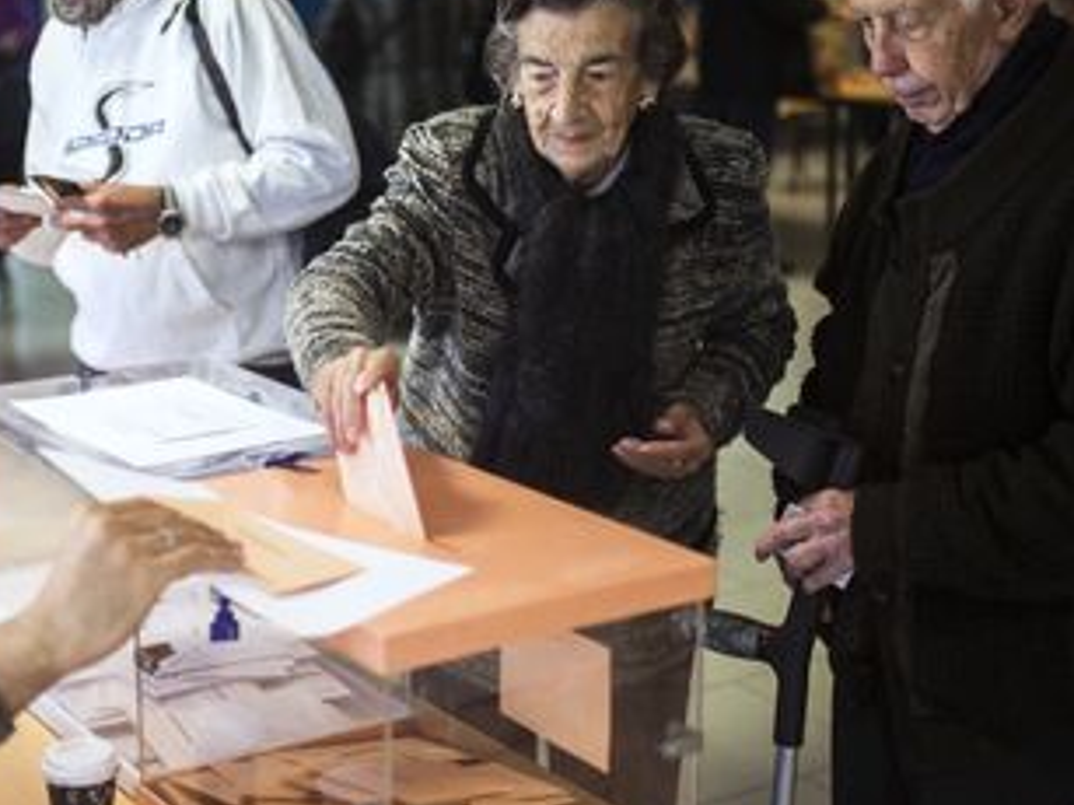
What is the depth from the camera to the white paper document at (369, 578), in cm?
156.6
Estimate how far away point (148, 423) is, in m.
2.025
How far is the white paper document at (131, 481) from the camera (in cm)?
185.1
